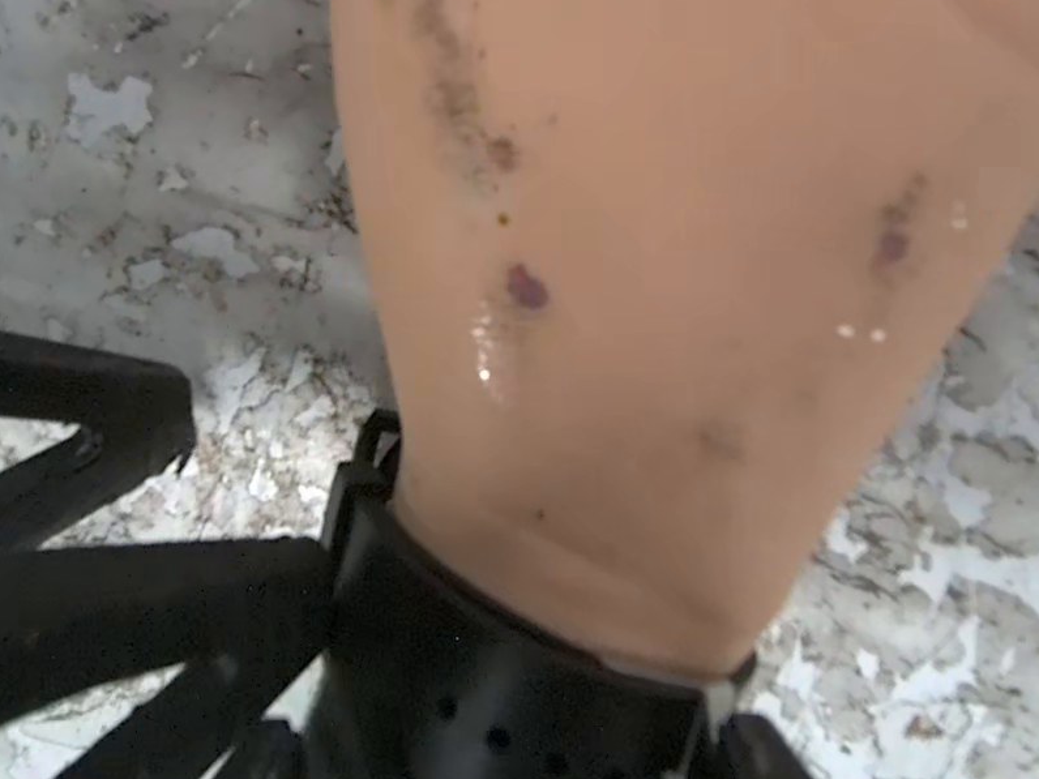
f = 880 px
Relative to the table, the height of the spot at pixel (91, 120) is 0 mm.
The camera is 135 mm above the table.
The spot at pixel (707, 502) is 42 mm above the table.
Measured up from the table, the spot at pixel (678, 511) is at 43 mm.
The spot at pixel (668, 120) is 41 mm above the table.
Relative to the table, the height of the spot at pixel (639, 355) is 43 mm.
